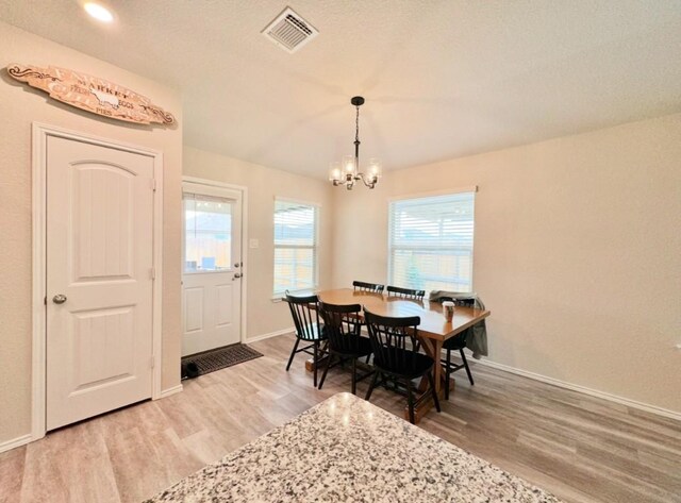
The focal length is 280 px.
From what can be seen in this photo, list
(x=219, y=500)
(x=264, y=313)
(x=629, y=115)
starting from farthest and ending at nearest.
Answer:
(x=264, y=313)
(x=629, y=115)
(x=219, y=500)

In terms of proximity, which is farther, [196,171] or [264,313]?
[264,313]

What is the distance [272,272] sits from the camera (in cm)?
424

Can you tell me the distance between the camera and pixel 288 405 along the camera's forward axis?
94.7 inches

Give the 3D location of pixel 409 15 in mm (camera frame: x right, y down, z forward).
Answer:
(390, -1342, 1604)

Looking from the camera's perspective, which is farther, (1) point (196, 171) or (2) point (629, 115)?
(1) point (196, 171)

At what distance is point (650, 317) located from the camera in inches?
97.3

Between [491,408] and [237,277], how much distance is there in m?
3.20

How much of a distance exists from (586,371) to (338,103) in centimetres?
348

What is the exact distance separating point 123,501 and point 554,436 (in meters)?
2.80

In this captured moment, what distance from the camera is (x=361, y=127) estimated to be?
2.99 meters

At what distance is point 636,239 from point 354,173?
259 cm

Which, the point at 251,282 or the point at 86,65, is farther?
the point at 251,282

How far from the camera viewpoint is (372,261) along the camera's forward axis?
14.8ft

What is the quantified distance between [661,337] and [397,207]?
300cm

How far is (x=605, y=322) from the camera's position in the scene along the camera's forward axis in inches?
105

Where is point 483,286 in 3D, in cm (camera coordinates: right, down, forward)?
(174, 43, 343)

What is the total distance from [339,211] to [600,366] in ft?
12.6

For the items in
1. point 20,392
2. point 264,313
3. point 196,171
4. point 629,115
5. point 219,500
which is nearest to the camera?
point 219,500

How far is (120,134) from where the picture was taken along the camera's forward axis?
86.5 inches

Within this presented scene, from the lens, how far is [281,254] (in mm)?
4402

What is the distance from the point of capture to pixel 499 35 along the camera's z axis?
1.70m

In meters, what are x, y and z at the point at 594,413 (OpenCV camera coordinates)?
(2.17, 1.38, 2.41)
